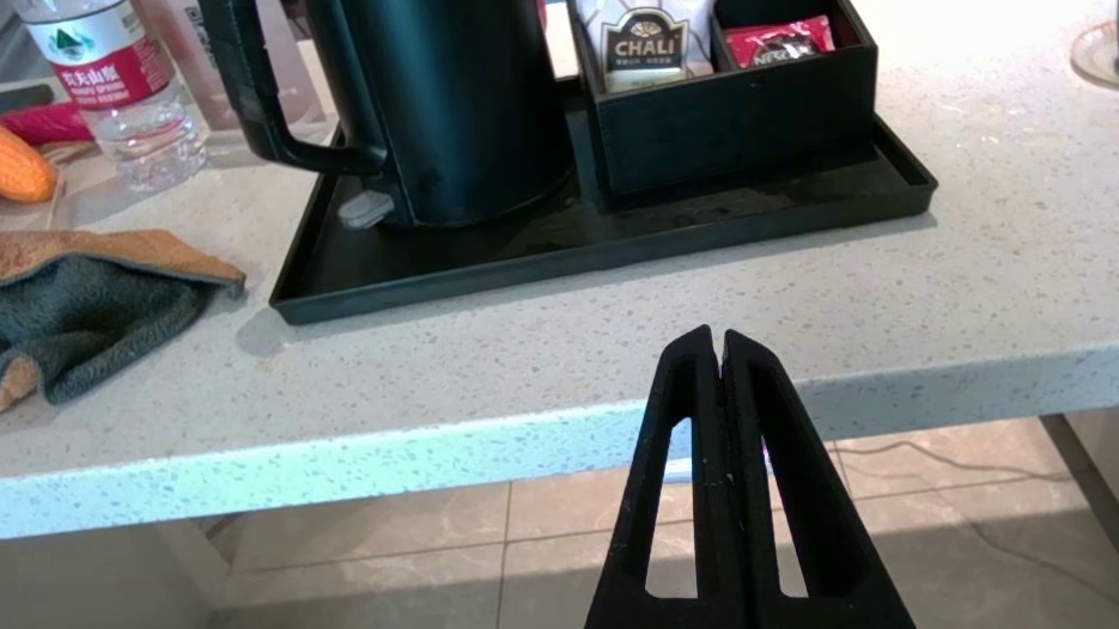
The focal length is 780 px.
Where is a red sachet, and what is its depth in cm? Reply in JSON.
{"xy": [796, 32], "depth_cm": 49.8}
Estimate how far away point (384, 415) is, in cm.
36.6
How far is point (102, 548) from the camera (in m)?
1.136
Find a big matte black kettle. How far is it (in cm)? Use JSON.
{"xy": [424, 20], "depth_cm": 40.2}
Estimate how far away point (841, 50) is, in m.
0.449
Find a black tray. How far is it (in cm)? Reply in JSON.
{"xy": [354, 269], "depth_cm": 45.5}
